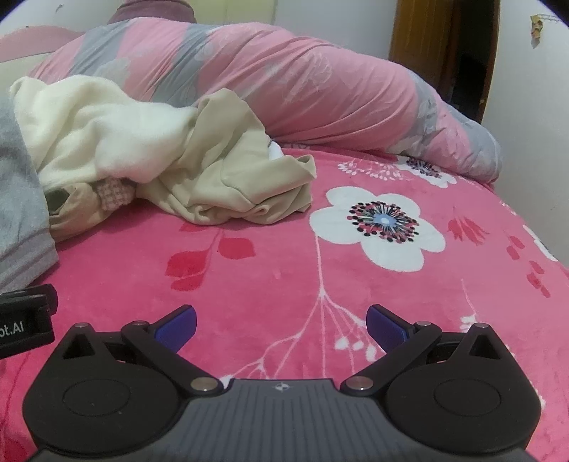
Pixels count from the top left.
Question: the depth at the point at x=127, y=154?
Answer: Approximately 278 millimeters.

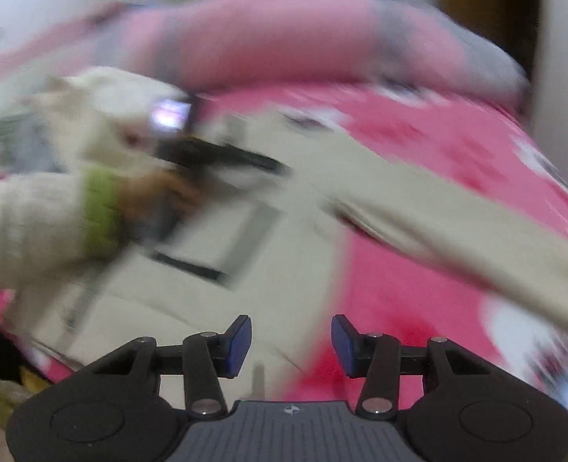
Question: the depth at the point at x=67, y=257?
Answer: Approximately 292 millimeters.

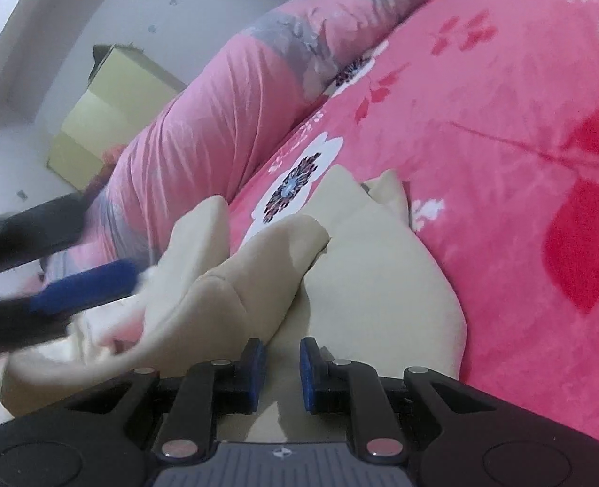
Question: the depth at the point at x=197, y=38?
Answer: Approximately 2304 millimeters.

